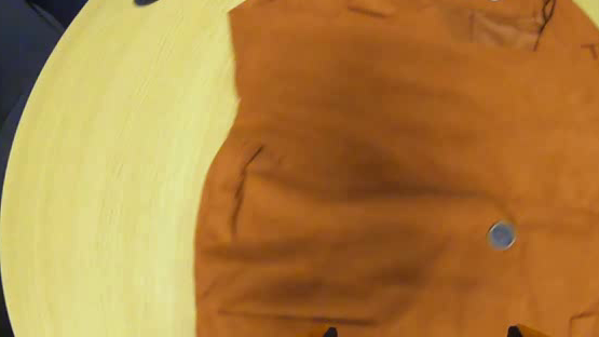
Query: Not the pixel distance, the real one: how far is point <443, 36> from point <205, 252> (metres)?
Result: Around 0.291 m.
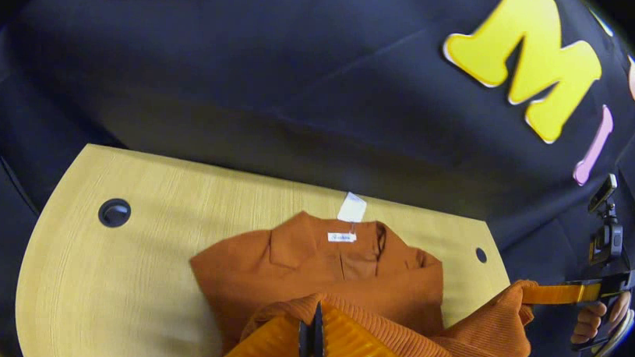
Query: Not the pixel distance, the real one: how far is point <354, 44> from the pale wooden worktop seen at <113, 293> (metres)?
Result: Around 0.519 m.
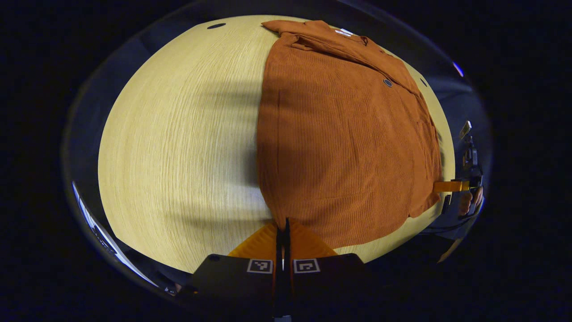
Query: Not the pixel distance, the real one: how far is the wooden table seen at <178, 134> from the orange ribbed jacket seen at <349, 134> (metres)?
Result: Around 0.227 m.
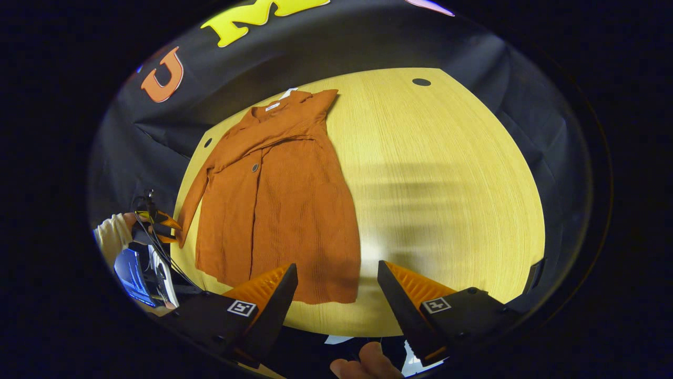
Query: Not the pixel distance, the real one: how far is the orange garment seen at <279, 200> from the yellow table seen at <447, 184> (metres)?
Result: Around 0.289 m.
